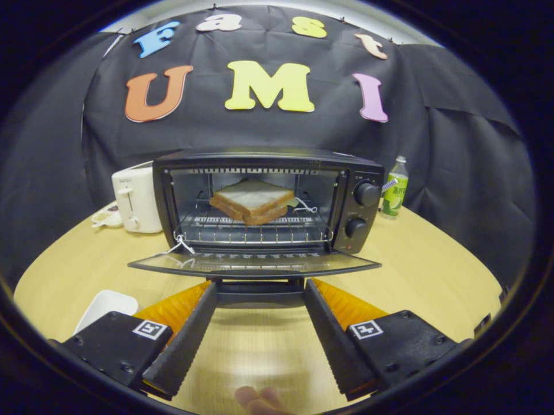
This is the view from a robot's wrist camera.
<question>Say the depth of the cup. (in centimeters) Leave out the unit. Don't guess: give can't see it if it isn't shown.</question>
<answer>can't see it</answer>
<question>What's the depth to the small dish, in centimeters? Leave out the unit. Don't guess: give can't see it if it isn't shown.</question>
<answer>34.8</answer>
<question>Do you have the white pop-up toaster in sight?</question>
<answer>Yes</answer>
